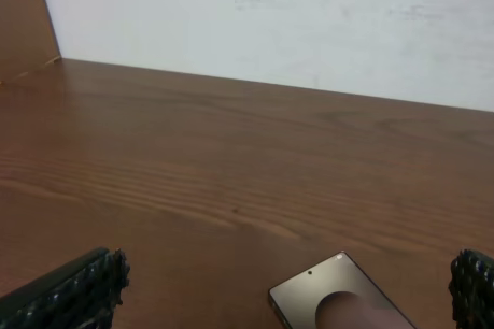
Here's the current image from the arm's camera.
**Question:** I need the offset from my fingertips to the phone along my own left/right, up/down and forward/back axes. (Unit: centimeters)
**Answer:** 3.1 cm to the right; 14.2 cm down; 10.5 cm forward

